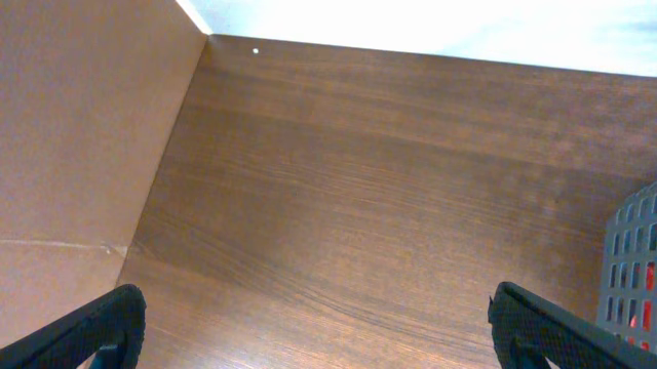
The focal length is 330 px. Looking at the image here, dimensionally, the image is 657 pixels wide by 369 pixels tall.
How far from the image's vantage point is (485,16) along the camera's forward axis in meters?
0.434

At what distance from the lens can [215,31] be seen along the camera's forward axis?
0.633 metres

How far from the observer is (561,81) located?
0.483 metres

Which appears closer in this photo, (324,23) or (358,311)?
(358,311)

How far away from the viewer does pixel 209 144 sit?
0.578 meters

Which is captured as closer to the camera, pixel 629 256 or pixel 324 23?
pixel 629 256

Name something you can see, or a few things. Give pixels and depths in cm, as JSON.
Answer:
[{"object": "basket", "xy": [631, 268], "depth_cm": 34.3}, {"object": "brown wall panel", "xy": [71, 154], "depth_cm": 43.9}]

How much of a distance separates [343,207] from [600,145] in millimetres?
364

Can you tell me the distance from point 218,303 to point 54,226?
0.792ft

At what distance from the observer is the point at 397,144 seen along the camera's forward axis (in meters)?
0.509

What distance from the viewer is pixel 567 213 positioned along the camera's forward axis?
0.438m

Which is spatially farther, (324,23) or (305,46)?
(305,46)

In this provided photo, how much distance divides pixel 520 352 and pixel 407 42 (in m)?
0.527

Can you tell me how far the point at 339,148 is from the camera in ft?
1.729

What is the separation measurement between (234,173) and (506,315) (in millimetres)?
518

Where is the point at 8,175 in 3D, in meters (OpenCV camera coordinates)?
(-0.367, -0.011, 0.376)

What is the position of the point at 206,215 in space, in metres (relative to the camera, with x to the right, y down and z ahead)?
(-0.203, 0.050, 0.545)

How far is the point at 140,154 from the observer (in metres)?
0.545
